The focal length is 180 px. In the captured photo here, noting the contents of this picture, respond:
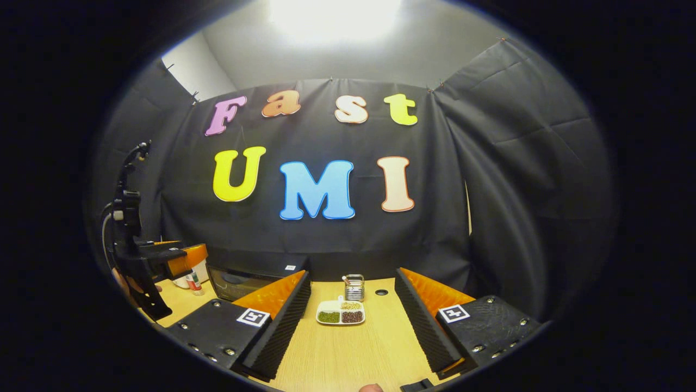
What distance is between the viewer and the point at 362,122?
84.1 centimetres

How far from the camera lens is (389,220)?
2.596ft

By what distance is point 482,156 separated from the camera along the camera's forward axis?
682 mm

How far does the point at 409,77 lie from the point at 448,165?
855 mm

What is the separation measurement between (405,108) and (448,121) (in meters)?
0.295

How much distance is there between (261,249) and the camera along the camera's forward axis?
738 mm

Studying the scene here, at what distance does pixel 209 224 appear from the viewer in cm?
71.4

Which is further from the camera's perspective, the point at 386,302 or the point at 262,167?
the point at 262,167

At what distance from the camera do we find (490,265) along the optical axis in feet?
1.950

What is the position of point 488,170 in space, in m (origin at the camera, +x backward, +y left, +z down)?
(-0.650, -0.692, -0.167)

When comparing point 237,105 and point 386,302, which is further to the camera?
point 237,105

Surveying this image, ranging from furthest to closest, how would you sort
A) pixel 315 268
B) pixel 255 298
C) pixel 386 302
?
pixel 315 268, pixel 386 302, pixel 255 298

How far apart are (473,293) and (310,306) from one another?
2.773 feet

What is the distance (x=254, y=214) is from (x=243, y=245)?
19.4 cm

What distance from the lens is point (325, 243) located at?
76.2 cm

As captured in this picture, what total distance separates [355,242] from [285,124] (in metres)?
0.767

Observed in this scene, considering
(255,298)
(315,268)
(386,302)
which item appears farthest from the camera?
(315,268)

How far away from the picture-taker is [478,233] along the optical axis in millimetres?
698

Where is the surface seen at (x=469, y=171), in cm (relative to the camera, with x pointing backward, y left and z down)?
(-76.0, -64.3, -17.3)

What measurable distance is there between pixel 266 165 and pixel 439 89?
1262mm

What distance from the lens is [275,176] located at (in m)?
0.775

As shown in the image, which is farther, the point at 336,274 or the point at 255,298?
the point at 336,274

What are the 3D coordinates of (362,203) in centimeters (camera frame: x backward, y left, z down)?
(-79.0, -6.0, 1.9)
